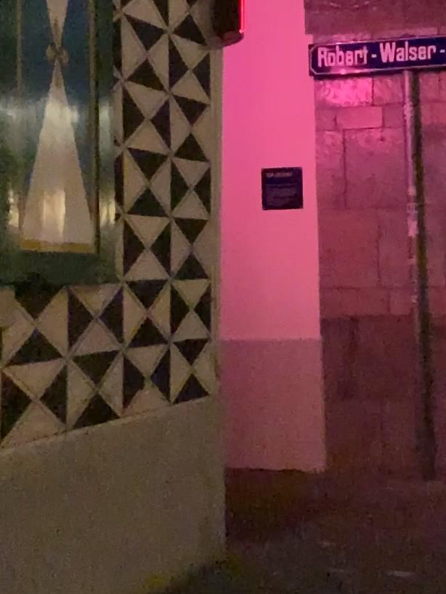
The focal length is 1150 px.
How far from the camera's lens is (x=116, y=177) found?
438 centimetres

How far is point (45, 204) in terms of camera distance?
3.92 m

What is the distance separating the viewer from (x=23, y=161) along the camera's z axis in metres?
3.83

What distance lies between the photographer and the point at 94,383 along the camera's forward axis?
432 cm

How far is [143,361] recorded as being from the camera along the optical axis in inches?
184

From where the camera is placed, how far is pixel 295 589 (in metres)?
4.69

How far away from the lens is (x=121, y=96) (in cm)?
440
